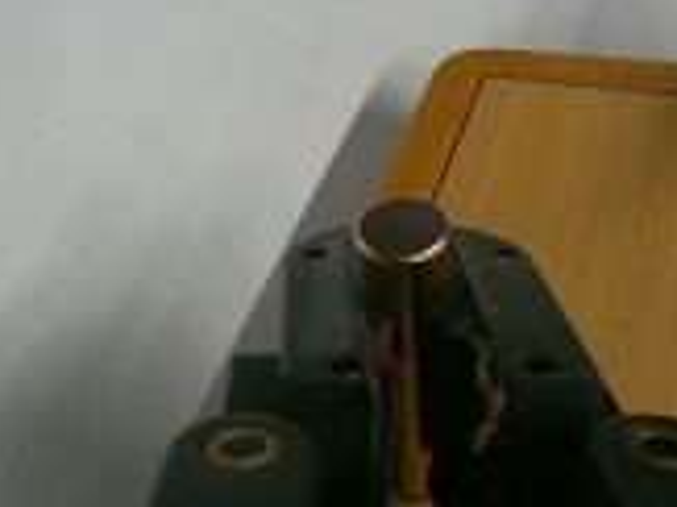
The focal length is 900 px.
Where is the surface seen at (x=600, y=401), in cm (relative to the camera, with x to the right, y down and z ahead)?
(1.9, 1.1, 6.6)

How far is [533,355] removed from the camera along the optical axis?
68 millimetres

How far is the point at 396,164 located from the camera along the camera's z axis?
0.469 feet

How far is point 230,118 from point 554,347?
3.60 inches

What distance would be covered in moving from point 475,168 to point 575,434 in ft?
0.267

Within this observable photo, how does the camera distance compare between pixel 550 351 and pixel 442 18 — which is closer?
pixel 550 351

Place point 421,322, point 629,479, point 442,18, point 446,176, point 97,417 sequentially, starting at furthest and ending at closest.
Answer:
point 442,18 > point 446,176 > point 97,417 > point 421,322 > point 629,479

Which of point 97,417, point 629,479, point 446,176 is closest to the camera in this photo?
point 629,479

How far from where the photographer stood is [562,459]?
6.6cm

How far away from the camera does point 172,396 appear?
123mm

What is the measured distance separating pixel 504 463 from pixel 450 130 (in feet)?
0.292

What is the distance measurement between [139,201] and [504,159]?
0.189ft

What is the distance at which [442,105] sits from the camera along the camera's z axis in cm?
15.5

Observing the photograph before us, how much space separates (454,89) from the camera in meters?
0.160

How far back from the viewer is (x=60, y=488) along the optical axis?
11.1 centimetres

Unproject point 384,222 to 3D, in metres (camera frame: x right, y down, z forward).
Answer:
(0.004, -0.003, 0.086)

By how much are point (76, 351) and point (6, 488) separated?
2.0cm

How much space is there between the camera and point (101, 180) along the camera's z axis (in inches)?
5.19

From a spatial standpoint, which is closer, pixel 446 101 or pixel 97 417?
pixel 97 417

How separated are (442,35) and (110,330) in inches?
3.92

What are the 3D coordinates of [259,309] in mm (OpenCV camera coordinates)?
(-12, 9, 137)

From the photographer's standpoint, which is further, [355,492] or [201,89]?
[201,89]

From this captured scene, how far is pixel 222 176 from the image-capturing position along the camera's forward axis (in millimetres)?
143
